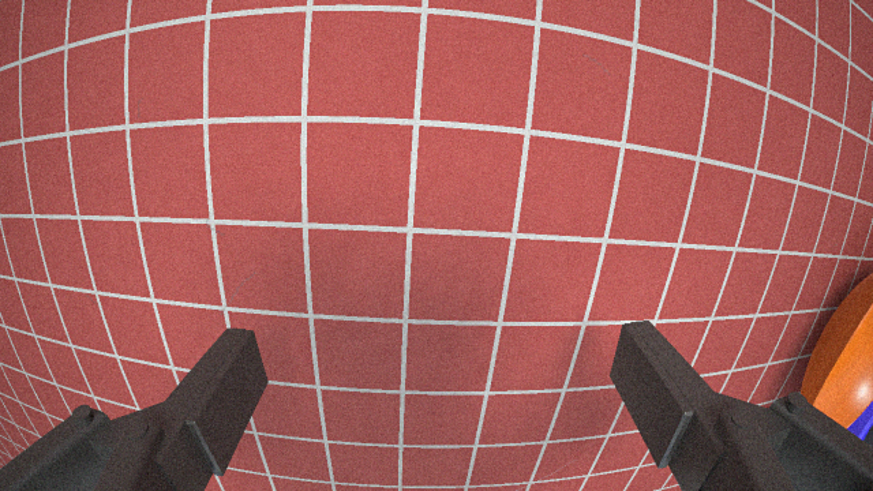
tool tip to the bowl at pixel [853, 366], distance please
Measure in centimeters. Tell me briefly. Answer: roughly 24.9 centimeters
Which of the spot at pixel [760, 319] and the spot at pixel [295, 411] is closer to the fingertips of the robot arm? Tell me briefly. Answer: The spot at pixel [295, 411] sits closer.
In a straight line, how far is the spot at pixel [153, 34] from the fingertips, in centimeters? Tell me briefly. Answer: 10.7 centimeters, roughly.
